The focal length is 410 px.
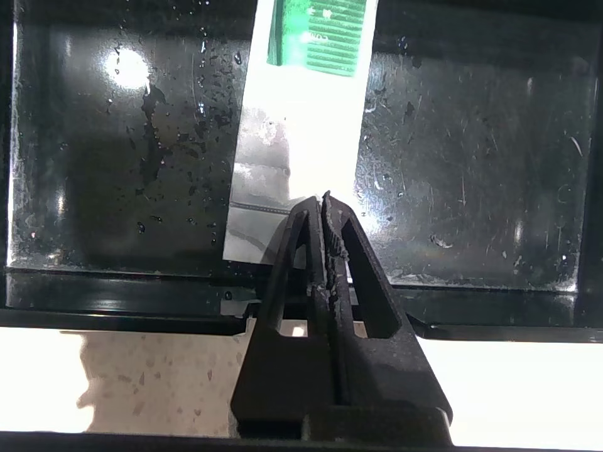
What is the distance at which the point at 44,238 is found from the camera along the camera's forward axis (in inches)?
5.15

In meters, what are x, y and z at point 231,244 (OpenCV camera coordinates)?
(-0.023, 0.006, 0.138)

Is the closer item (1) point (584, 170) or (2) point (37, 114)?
(2) point (37, 114)

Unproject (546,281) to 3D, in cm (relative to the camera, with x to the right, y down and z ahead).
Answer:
(8.9, 2.0, 15.0)

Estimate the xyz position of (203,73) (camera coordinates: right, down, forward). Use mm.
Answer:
(-32, -51, 135)

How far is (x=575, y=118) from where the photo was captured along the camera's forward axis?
15.0 cm

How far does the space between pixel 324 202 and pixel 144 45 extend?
0.08 m

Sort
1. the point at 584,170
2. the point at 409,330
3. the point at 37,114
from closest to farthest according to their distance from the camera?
1. the point at 409,330
2. the point at 37,114
3. the point at 584,170

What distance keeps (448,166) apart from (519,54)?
0.05 metres

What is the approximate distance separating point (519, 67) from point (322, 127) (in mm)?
75

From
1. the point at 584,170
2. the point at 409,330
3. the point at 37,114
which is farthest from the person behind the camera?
the point at 584,170

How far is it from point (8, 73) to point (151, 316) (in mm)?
93

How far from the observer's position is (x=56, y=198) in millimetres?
131

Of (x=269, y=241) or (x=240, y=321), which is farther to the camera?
(x=269, y=241)

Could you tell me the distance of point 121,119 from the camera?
0.434 ft

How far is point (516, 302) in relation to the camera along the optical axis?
13.9cm

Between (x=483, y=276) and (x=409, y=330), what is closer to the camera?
(x=409, y=330)

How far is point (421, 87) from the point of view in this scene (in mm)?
143

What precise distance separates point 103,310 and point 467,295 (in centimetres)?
11.3

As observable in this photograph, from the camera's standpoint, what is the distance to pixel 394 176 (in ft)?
0.47

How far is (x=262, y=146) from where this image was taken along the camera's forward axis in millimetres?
136

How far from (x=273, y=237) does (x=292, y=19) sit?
7.2 cm

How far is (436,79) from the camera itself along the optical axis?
14.4 cm
